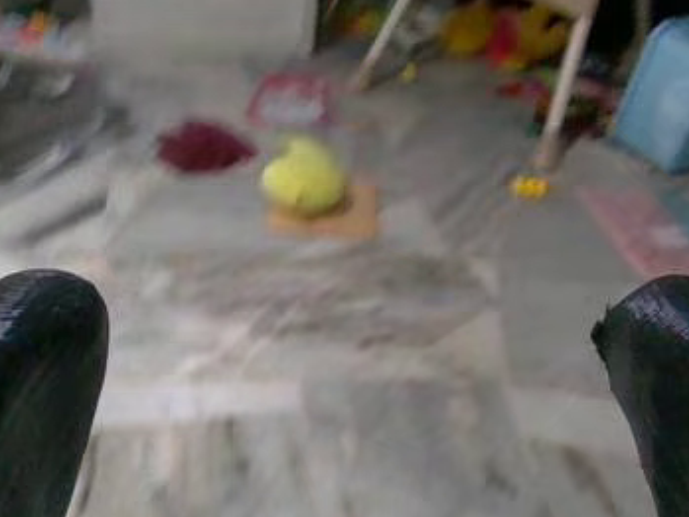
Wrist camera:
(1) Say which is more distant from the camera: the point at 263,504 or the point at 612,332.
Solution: The point at 263,504.
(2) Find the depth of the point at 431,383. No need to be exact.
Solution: 123 cm.
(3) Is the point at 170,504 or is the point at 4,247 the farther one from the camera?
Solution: The point at 4,247.
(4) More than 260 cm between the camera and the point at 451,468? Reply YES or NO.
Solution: NO.
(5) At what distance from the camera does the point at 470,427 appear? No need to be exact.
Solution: 117 cm.
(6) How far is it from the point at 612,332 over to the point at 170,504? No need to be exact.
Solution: 98 cm.
